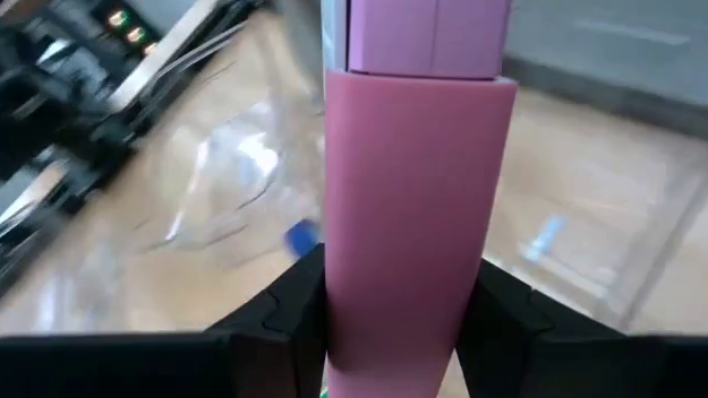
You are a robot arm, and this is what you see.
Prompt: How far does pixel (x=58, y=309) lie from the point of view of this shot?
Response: Maybe 504 mm.

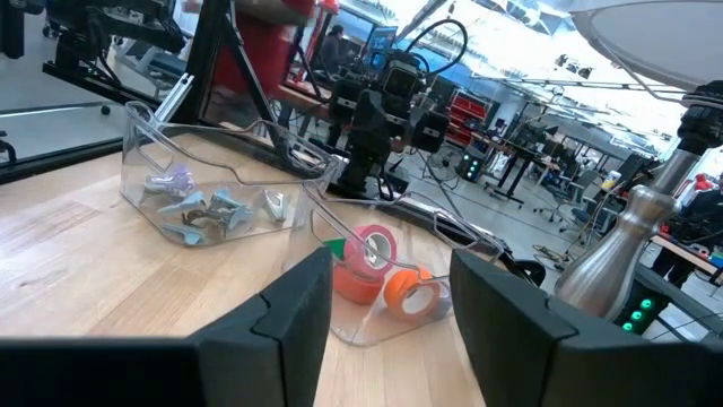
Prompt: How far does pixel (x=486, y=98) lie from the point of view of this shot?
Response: Maybe 4651 mm.

